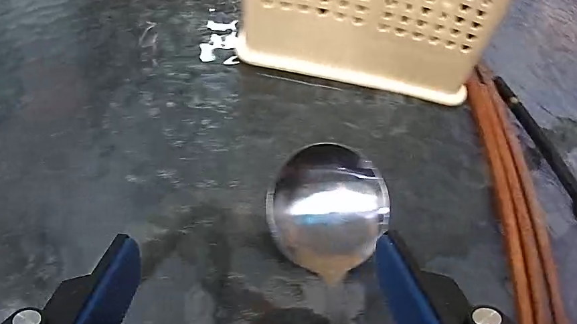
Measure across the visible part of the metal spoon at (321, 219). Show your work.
Real size ≈ 4.8 cm
Endpoints: (294, 265), (360, 155)
Apparent size = √((360 - 294)² + (265 - 155)²) = 128 px
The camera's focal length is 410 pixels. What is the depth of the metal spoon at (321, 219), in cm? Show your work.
Distance = focal length × real size / apparent size = 410 × 4.8 / 128 = 15.4 cm
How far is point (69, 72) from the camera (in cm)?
20.9
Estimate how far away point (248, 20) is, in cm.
20.4
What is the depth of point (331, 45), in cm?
20.3
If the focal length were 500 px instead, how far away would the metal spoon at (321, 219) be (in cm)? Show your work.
Distance = focal length × real size / apparent size = 500 × 4.8 / 128 = 18.8 cm
